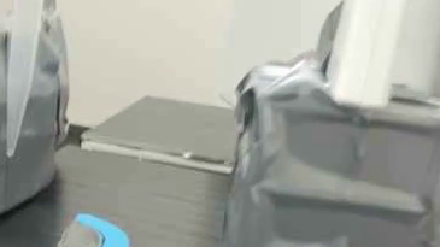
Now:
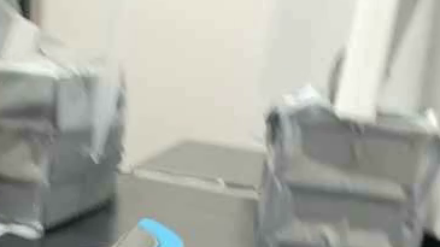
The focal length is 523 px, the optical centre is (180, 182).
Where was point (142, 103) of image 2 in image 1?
[103, 51]
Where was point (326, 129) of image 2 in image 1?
[319, 119]
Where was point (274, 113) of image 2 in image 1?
[249, 94]
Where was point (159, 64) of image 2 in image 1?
[121, 7]
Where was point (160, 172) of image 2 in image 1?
[116, 143]
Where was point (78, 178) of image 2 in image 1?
out of view
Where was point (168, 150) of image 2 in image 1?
[127, 111]
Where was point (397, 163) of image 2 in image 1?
[415, 165]
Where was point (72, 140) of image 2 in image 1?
out of view
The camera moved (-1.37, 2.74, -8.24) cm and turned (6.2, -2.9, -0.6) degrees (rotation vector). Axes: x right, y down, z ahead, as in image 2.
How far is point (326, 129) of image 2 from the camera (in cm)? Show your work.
In image 1: (319, 119)
Lens distortion: small
Without the rotation = (319, 119) rotated by (-6.2, 2.9, 0.6) degrees = (347, 177)
Disparity in y = 177 - 129 = 48 px
Pixels from centre = 177 - 182 = -5 px
Depth = (focal length * move down - pixels from centre * move ahead) / disparity = (523 * 2.74 - (-5) * (-8.24)) / 48 = (1433.02 - 41.2) / 48 = 1391.82 / 48 = 29.0 cm
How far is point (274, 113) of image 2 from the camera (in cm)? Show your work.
In image 1: (249, 94)
Lens distortion: small
Without the rotation = (249, 94) rotated by (-6.2, 2.9, 0.6) degrees = (276, 152)
Disparity in y = 152 - 113 = 39 px
Pixels from centre = 152 - 182 = -30 px
Depth = (focal length * move down - pixels from centre * move ahead) / disparity = (523 * 2.74 - (-30) * (-8.24)) / 39 = (1433.02 - 247.2) / 39 = 1185.82 / 39 = 30.4 cm
